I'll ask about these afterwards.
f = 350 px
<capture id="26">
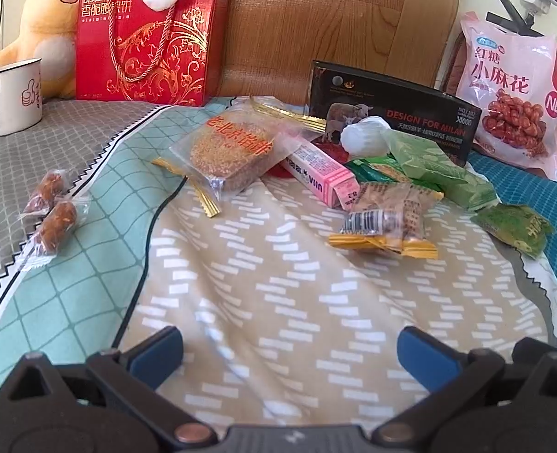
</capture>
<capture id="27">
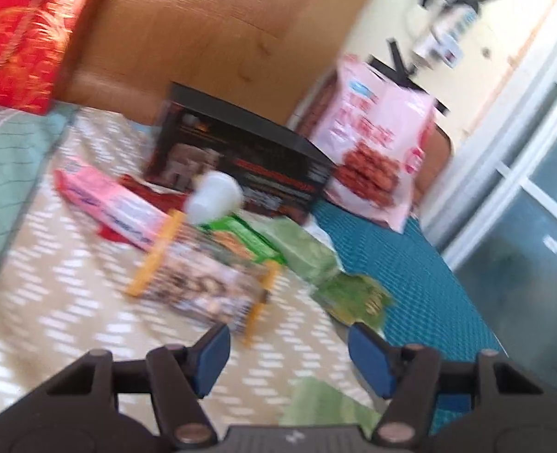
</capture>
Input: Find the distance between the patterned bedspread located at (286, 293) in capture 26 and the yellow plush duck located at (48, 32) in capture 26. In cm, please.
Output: 49.9 centimeters
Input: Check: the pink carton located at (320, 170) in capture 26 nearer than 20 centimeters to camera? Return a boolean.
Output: False
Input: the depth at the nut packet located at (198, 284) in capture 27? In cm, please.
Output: 21.2 centimeters
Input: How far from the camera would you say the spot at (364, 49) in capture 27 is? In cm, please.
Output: 51.9 centimeters
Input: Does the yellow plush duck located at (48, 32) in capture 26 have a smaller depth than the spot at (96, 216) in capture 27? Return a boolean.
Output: False
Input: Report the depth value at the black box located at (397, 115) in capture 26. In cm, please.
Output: 34.9 centimeters
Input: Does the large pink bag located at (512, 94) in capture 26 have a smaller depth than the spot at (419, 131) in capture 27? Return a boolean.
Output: True
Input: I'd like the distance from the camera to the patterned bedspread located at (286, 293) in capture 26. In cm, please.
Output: 18.1 centimeters
